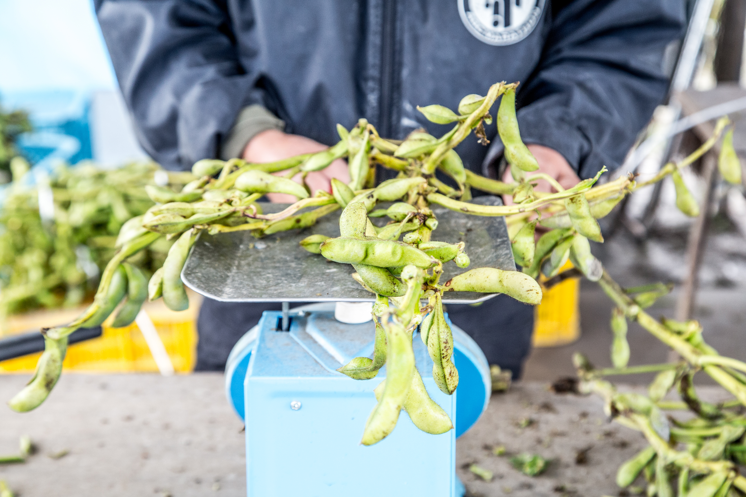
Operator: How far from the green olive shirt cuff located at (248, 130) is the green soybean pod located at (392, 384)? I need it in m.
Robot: 0.429
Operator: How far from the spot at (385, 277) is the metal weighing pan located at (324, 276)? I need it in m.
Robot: 0.072
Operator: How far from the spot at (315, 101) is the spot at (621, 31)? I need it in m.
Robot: 0.324
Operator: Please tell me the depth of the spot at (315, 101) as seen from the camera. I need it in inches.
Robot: 34.1
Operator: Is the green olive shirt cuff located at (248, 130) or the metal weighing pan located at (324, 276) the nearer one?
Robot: metal weighing pan
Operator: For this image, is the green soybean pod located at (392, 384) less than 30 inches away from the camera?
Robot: Yes.
